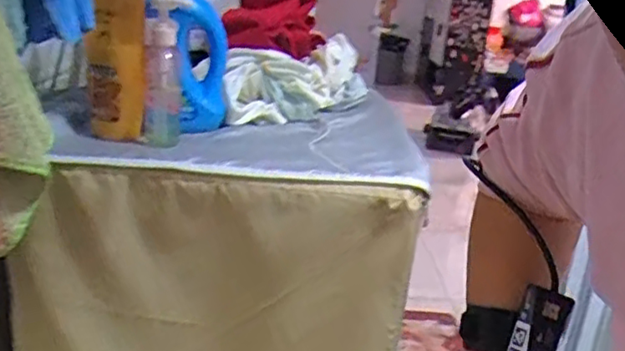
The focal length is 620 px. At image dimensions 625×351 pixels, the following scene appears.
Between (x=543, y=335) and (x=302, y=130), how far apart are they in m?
0.569

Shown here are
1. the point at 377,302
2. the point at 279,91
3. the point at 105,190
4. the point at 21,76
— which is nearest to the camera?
the point at 21,76

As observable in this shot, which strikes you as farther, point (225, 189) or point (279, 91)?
point (279, 91)

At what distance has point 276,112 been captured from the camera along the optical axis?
38.55 inches

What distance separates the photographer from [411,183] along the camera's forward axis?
0.762 metres

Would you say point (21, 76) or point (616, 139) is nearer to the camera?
point (616, 139)

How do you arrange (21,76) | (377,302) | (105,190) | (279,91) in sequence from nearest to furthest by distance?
(21,76) → (105,190) → (377,302) → (279,91)

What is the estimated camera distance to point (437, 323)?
2.039 meters

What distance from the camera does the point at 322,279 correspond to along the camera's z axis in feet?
2.566

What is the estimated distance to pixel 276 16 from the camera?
1.020 metres

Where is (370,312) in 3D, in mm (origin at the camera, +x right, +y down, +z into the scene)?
(76, 178, 806)

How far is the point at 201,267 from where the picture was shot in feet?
2.548

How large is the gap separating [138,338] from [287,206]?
253mm

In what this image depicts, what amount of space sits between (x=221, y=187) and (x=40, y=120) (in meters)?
0.215

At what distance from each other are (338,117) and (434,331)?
1.186 meters

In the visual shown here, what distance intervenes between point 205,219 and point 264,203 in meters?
0.074

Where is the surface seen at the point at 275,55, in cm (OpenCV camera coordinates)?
(-6.1, -19.5, 100.4)

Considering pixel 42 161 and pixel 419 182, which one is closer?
pixel 42 161

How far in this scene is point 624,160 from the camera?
277mm

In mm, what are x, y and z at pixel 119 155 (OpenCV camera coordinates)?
(-238, -24, 760)

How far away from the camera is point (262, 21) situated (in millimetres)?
1001

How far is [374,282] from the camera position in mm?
780

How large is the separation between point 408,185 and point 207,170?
24.6cm
